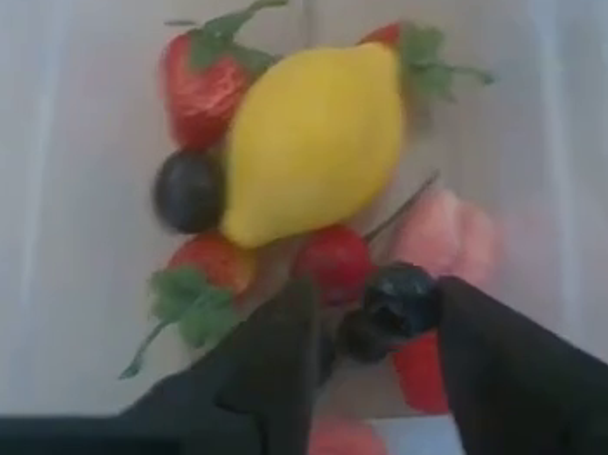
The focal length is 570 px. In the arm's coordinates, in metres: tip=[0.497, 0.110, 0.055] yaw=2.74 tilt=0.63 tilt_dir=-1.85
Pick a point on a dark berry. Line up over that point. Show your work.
Dark berry: pixel (395, 303)
Spot straight below the gripper: (384, 313)
Error right in the picture ≈ 0.002 m
Error up in the picture ≈ 0.002 m
Picture right, in the arm's axes = (cos(yaw), sin(yaw)) = (cos(2.74), sin(2.74)) = (-0.920, 0.391)
Picture up, in the arm's axes = (-sin(yaw), cos(yaw)) = (-0.391, -0.920)
Move = error right * picture right + error up * picture up = 0.002 * (-0.920, 0.391) + 0.002 * (-0.391, -0.920) = (-0.003, -0.001) m
New position = tip + move = (0.497, 0.110) + (-0.003, -0.001) = (0.494, 0.109) m
Distance to move = sqrt((-0.003)^2 + (-0.001)^2) = 0.003 m
Lined up before moving (within 0.02 m)? 0.003 < 0.02, so yes
